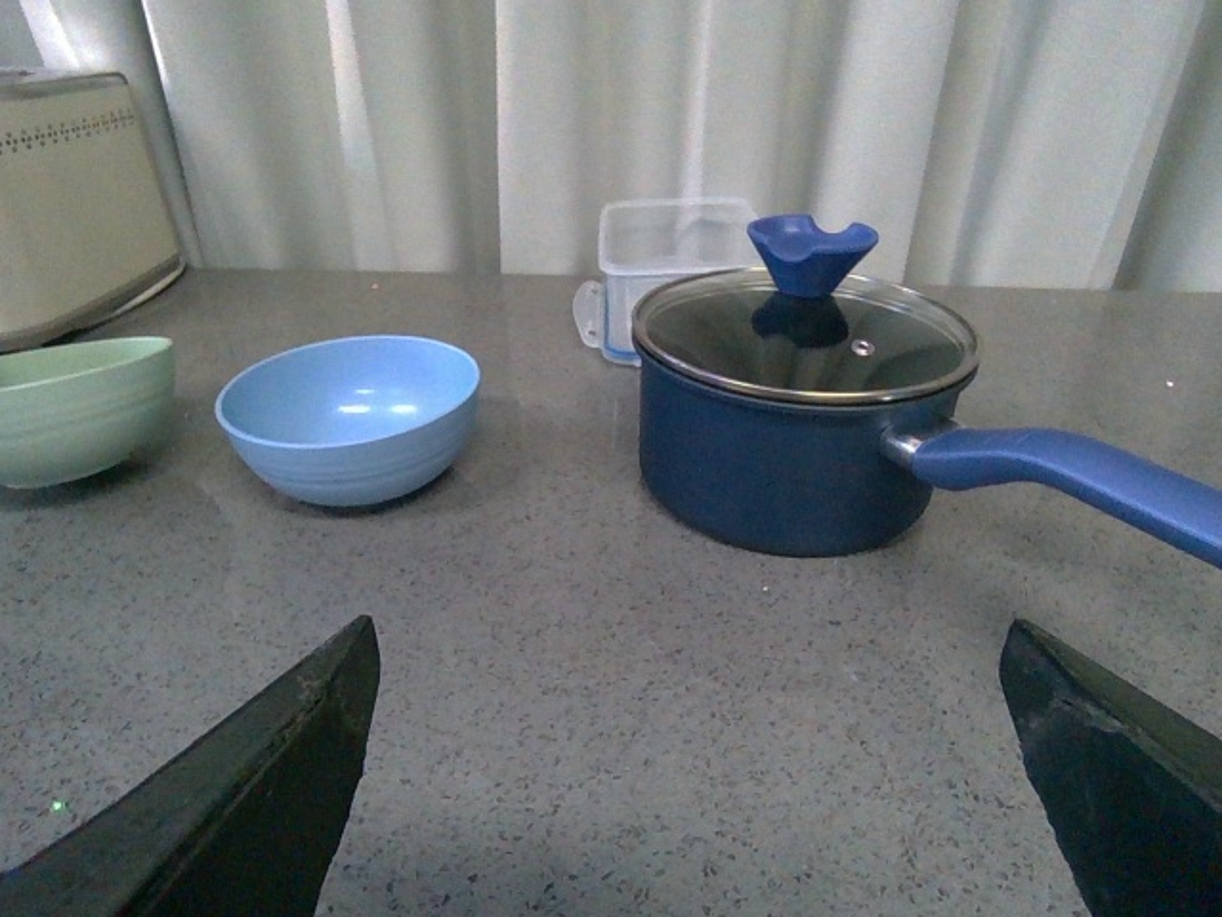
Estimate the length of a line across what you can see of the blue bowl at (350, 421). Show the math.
Physical span ≈ 12.3 cm
Opposite edges: (218, 421), (472, 421)
Span in pixels = 472 - 218 = 254 px
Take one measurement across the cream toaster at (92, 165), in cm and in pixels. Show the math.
Physical span ≈ 21.0 cm
Opposite edges: (92, 73), (92, 323)
Span in pixels = 323 - 73 = 250 px
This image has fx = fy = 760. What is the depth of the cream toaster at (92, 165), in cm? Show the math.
Depth = focal length × physical span / span in pixels = 760 × 21.0 / 250 = 63.8 cm
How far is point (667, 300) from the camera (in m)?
0.406
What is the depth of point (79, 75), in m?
0.618
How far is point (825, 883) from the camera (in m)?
0.227
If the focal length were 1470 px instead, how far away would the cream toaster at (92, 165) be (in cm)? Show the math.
Depth = focal length × physical span / span in pixels = 1470 × 21.0 / 250 = 123.5 cm
